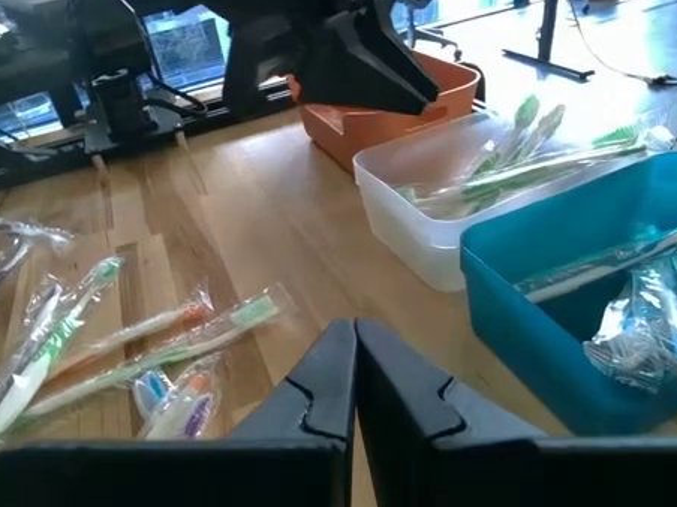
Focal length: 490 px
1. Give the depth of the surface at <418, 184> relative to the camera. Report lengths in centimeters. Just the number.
39.9
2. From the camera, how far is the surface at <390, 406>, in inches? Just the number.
2.9
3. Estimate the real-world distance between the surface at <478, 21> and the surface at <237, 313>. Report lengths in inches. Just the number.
158.3
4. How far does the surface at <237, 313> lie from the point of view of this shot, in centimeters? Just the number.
33.8
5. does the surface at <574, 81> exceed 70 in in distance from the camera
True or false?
True
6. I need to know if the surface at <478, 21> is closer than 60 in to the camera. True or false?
False
